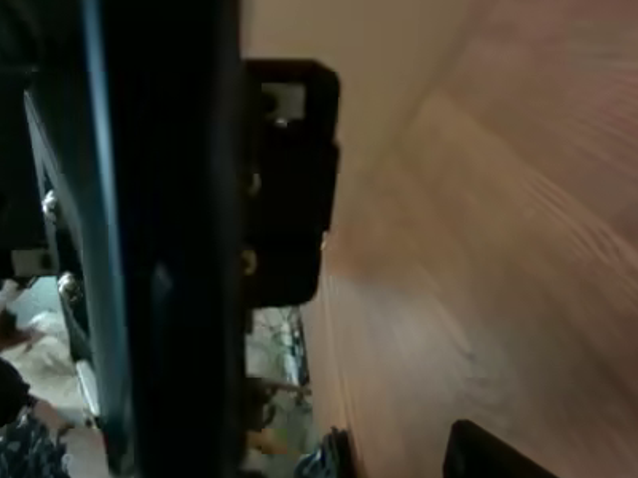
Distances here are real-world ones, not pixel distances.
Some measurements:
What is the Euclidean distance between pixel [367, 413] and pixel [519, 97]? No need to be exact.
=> Approximately 0.41 m.
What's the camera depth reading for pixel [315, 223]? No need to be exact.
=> Around 0.15 m.
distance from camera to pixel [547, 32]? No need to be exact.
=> Looks like 0.65 m.
